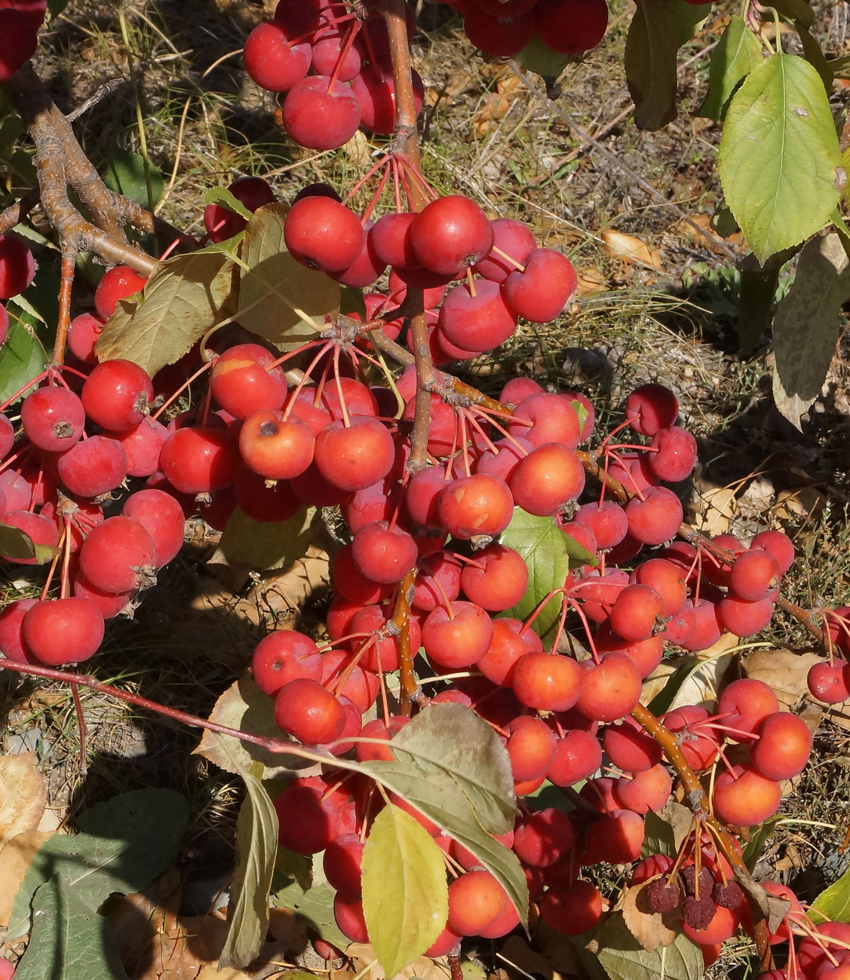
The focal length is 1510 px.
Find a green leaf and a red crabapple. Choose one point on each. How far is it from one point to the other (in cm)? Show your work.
Green leaf: at (458, 787), depth: about 41.5 cm
Red crabapple: at (450, 234), depth: about 39.9 cm
Gap in the image plane: about 14.9 cm
Depth gap = 41.5 - 39.9 = 1.6 cm
Total distance = sqrt(gap in the image plane^2 + depth gap^2) = sqrt(14.9^2 + 1.6^2) = 15.0 cm
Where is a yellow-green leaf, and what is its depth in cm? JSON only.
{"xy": [780, 155], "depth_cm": 47.9}
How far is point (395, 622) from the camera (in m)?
0.463
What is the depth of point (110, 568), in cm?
44.3
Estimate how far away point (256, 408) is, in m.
0.440
